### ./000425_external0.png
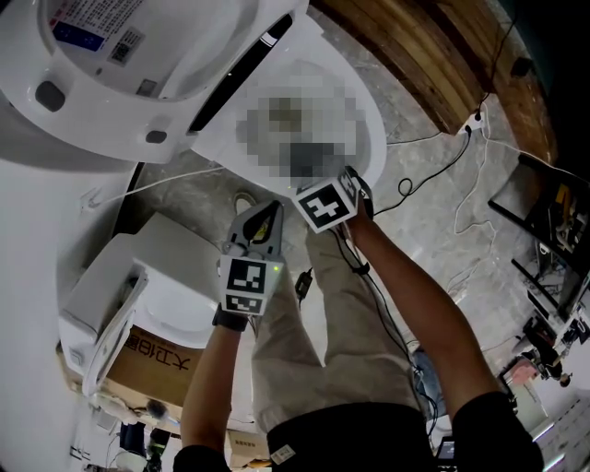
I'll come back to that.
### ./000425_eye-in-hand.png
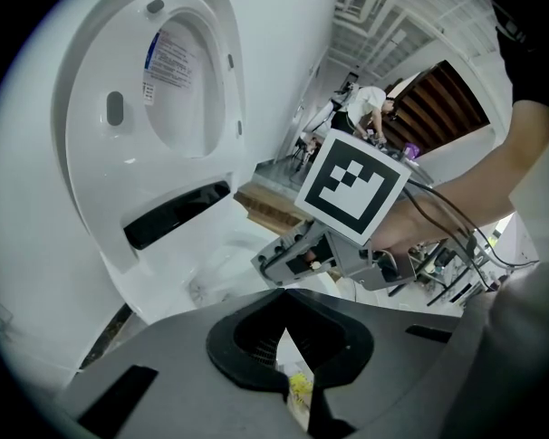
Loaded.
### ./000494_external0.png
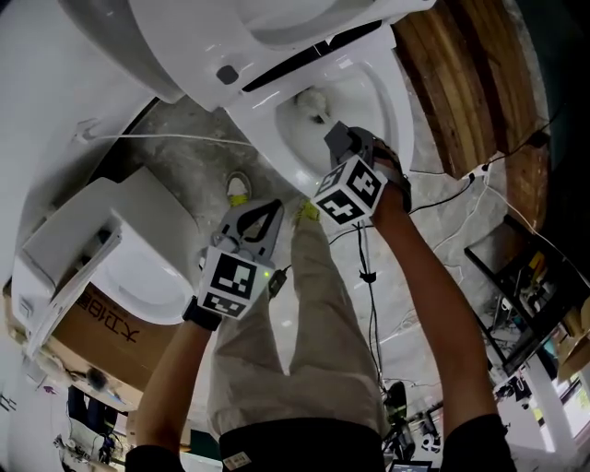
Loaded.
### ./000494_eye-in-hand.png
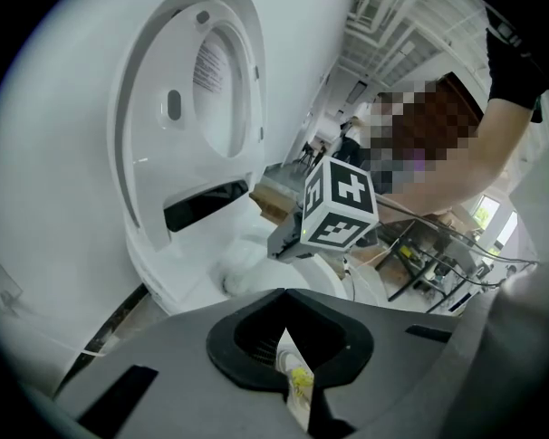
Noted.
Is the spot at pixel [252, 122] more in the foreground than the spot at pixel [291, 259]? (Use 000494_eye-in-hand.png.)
no
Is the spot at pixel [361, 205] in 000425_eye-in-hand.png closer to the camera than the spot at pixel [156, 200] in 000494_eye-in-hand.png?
yes
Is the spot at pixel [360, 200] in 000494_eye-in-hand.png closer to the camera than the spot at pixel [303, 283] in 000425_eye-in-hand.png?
yes
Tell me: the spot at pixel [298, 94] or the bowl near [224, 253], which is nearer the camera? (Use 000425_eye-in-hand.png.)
the bowl near [224, 253]
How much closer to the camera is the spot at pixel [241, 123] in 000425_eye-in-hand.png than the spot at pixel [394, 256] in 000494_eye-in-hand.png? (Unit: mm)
928 mm
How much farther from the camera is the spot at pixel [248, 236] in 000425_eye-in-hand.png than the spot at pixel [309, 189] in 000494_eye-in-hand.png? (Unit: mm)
297 mm
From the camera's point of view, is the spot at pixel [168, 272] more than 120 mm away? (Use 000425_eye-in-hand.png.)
yes
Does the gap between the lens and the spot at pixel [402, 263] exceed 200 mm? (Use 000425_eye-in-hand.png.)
no
